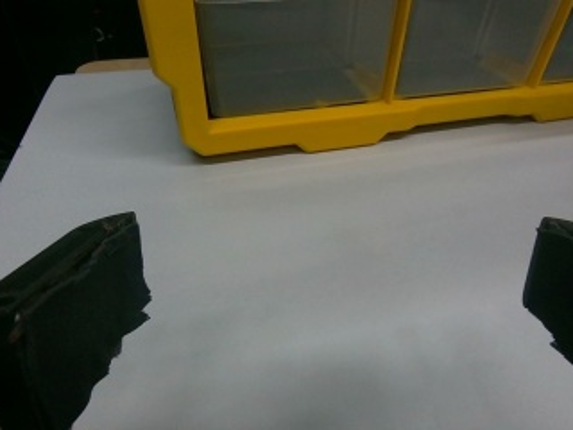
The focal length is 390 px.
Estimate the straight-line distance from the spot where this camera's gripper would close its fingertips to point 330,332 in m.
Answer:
0.058

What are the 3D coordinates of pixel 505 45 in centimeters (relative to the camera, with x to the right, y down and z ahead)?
(15.0, -11.6, 26.0)

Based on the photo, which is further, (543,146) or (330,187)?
(543,146)

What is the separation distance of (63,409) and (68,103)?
30.4cm

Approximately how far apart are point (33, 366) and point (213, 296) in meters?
0.113

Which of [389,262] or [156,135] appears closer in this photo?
[389,262]

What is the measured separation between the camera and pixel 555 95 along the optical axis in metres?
0.283

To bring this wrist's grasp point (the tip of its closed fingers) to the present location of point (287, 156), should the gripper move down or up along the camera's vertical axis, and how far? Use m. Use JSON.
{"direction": "up", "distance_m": 0.045}

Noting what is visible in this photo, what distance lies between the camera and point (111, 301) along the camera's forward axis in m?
0.074

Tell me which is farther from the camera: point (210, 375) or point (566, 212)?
point (566, 212)

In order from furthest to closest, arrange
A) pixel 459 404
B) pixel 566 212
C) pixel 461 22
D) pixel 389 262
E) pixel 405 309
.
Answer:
pixel 461 22
pixel 566 212
pixel 389 262
pixel 405 309
pixel 459 404

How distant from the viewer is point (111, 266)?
7.5 centimetres

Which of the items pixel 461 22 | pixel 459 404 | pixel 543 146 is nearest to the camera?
pixel 459 404

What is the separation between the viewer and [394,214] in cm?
21.1

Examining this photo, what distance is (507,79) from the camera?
279mm

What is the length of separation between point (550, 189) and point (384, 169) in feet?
0.331

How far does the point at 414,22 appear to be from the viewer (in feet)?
0.756

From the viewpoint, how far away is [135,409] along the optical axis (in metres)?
0.132

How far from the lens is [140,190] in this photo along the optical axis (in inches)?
8.86

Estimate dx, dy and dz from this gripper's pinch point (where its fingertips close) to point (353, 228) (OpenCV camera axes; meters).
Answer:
(0.022, -0.001, 0.089)

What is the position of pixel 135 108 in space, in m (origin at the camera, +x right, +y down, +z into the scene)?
(-0.116, -0.082, 0.302)

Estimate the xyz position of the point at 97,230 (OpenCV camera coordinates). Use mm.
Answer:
(-38, 3, 78)

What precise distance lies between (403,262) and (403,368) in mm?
55

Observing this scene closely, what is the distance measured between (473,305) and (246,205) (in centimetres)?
12.3

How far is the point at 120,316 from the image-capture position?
77 mm

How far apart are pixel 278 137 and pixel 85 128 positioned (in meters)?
0.143

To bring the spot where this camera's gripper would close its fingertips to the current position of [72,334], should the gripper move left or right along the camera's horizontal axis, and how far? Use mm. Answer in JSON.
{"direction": "left", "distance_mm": 48}
